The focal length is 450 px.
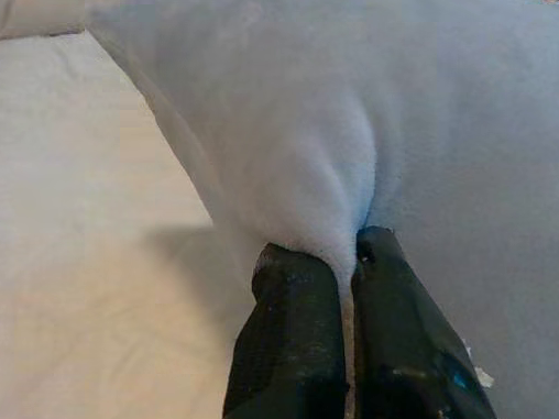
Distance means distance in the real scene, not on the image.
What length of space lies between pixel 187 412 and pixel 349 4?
0.25 meters

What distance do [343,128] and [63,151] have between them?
0.53m

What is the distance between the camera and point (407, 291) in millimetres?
69

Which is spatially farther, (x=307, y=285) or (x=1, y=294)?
(x=1, y=294)

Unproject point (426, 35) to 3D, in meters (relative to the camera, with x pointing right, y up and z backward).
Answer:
(0.041, 0.049, -0.124)

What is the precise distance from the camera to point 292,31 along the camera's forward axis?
0.13 m

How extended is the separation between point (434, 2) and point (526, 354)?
106mm

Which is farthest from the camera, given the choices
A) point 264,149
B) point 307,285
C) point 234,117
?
point 234,117

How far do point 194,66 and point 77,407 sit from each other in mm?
240

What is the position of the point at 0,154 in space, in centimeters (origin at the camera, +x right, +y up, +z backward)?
(-33.4, 6.6, -55.1)

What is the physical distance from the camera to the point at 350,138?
95 mm

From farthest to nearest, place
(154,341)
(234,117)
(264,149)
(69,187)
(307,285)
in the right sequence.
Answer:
(69,187)
(154,341)
(234,117)
(264,149)
(307,285)

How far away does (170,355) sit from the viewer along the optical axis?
31.7 cm

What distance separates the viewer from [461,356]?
0.06 meters

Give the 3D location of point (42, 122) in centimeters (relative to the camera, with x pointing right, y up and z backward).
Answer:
(-31.3, 11.5, -60.7)

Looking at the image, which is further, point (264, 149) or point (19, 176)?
point (19, 176)

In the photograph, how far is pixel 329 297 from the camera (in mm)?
71

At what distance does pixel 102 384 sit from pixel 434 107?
287 mm

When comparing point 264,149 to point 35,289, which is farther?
point 35,289

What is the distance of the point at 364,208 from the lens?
0.09m

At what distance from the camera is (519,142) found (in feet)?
0.35

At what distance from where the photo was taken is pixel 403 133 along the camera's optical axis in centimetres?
10.6

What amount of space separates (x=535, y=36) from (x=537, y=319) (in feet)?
0.29
